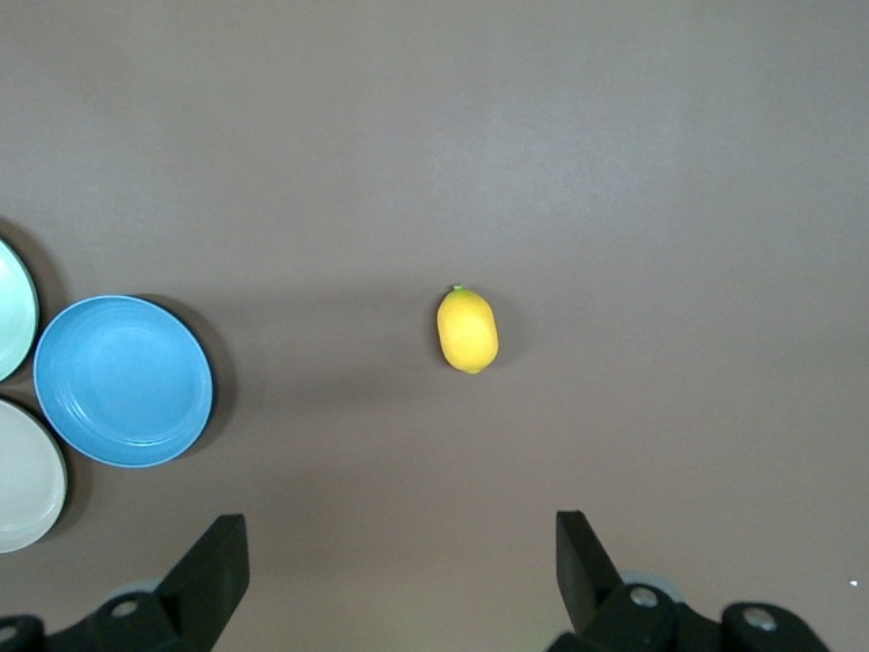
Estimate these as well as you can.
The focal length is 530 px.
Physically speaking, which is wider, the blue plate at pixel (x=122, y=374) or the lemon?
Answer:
blue plate
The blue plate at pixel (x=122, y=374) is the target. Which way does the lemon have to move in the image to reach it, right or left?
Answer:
left
